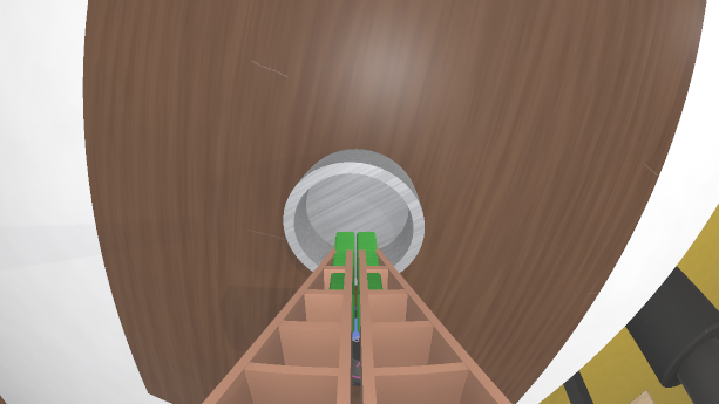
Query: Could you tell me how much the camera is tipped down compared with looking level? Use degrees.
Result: 64°
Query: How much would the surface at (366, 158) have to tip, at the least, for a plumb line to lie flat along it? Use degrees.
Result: 3°
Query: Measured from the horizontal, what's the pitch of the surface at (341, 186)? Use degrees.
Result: 0°
